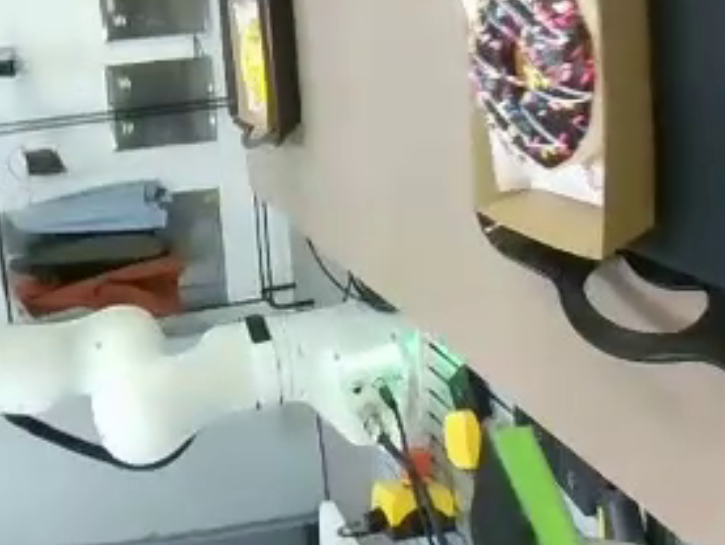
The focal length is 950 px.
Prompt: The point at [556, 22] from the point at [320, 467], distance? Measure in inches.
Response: 174.2 in

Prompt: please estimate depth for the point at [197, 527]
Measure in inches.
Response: 179.2 in

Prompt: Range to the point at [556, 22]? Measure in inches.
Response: 15.3 in

